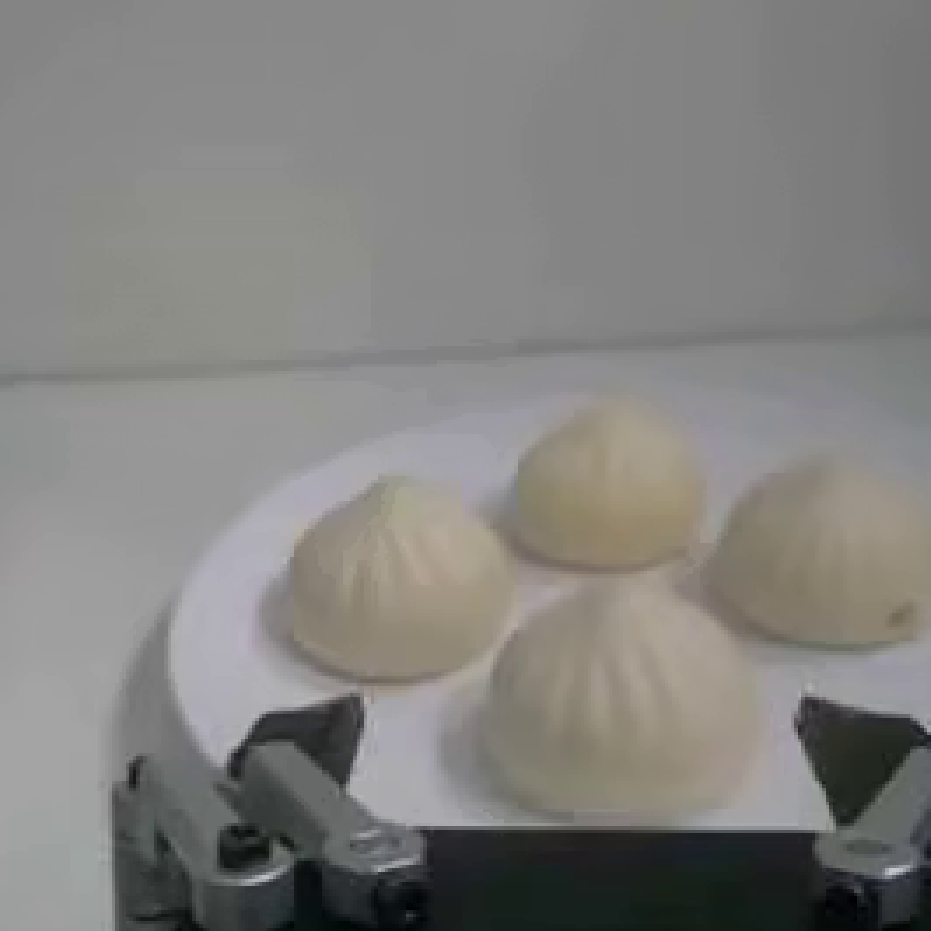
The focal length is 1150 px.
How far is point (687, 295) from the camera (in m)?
0.669
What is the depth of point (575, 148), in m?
0.631
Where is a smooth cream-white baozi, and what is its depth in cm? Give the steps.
Location: (397, 575)
Opposite edges: (288, 577), (509, 577)
Size in the image = 509 - 288 = 221 px
Physical size ≈ 7.5 cm
Depth = focal length × physical size / size in the image = 1150 × 7.5 / 221 = 39.0 cm
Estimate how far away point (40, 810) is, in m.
0.343
